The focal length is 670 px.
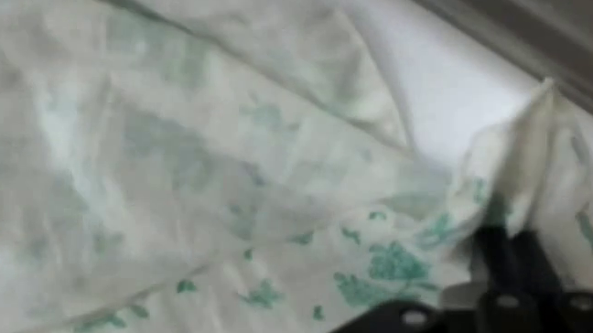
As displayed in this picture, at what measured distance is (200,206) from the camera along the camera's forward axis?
0.596ft

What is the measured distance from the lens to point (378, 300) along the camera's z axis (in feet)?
0.575

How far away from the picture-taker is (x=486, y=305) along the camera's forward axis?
4.82 inches

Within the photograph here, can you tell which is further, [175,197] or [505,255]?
[175,197]

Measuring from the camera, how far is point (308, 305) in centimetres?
18.2

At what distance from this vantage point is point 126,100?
0.594 feet

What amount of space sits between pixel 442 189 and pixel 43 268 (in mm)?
110

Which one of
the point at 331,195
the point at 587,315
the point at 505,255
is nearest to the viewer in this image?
the point at 587,315

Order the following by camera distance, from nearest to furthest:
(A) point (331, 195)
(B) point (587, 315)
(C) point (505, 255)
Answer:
(B) point (587, 315)
(C) point (505, 255)
(A) point (331, 195)

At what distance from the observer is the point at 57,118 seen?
0.187m

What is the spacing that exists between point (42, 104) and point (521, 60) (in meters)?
0.125

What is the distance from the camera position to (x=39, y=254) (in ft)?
0.633

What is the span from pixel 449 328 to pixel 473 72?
0.227 ft

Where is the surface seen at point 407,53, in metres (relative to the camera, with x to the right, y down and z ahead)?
(0.028, -0.028, 0.166)

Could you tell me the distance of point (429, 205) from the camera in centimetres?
16.9

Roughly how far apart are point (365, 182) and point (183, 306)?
0.209 feet

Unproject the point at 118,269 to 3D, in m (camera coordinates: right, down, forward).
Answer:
(-0.048, 0.028, 0.190)

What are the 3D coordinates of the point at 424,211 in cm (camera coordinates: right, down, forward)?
(3.3, 1.2, 16.9)

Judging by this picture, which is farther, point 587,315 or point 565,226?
point 565,226

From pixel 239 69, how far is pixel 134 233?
0.173 ft

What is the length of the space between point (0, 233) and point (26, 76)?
43 millimetres

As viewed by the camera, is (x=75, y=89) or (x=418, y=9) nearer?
(x=418, y=9)

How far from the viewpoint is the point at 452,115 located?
16.9cm
